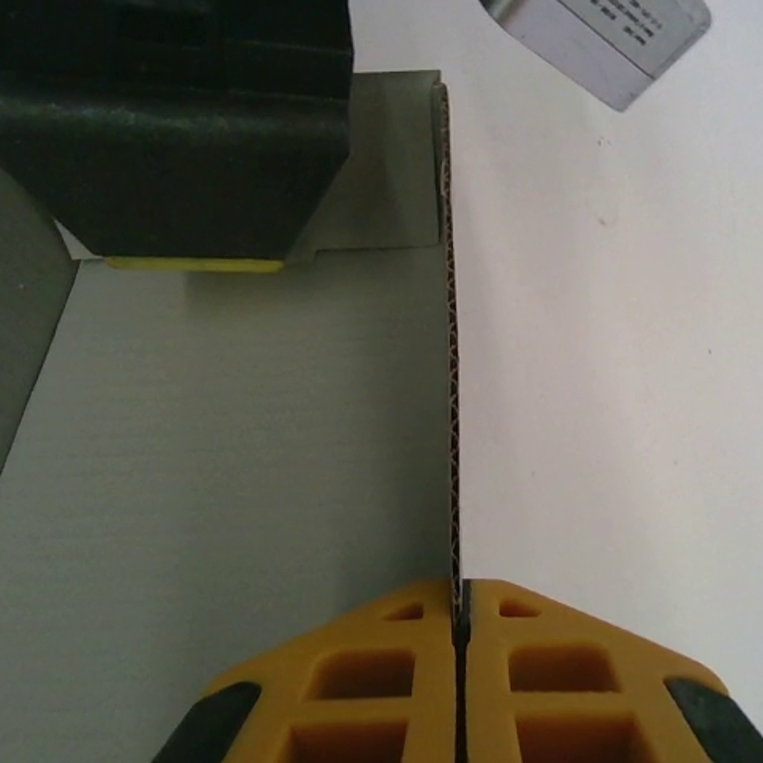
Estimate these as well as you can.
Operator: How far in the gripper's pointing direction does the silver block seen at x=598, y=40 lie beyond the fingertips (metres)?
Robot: Looks like 0.055 metres.
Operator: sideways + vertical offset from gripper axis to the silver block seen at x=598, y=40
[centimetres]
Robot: Move the gripper 2.2 centimetres right and 7.9 centimetres up.
